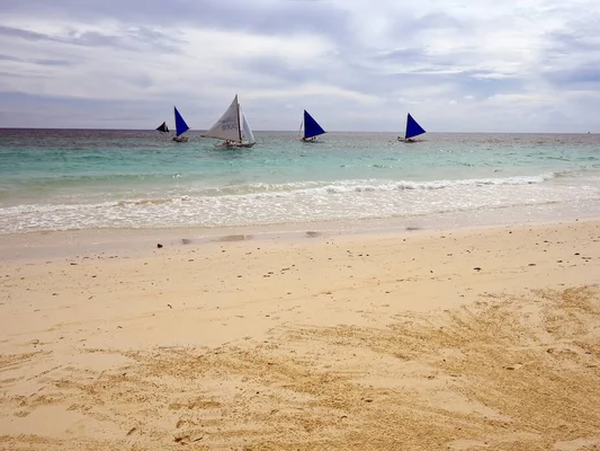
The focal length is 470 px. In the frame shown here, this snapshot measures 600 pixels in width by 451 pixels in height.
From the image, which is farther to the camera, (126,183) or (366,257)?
(126,183)

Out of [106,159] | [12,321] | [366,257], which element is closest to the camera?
[12,321]

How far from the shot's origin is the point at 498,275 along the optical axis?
5.74 metres

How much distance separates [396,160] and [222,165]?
11254mm

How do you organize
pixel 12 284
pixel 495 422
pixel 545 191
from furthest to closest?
pixel 545 191 > pixel 12 284 > pixel 495 422

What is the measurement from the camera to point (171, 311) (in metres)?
4.73

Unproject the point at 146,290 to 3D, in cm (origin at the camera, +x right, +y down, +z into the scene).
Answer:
(-175, 74, 540)

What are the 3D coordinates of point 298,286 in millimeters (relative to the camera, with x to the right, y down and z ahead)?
(-13, 709, 5446)

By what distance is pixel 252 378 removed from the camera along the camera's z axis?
3398 millimetres

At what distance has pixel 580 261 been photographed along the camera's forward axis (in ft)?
20.7

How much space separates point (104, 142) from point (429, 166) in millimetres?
36746

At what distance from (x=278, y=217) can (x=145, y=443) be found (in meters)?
7.85

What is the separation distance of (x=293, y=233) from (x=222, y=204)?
12.8ft

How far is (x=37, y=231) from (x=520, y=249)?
27.6ft

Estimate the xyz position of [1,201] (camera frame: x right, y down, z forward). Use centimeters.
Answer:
(-801, -65, 1272)

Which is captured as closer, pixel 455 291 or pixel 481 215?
pixel 455 291

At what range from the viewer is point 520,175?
20.6 metres

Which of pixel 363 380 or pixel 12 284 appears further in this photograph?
pixel 12 284

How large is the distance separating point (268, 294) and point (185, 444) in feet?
8.38

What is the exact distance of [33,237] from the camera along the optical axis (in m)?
8.39

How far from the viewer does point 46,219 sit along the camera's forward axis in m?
9.98

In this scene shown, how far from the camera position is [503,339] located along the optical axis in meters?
3.97

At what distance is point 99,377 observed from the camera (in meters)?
3.47
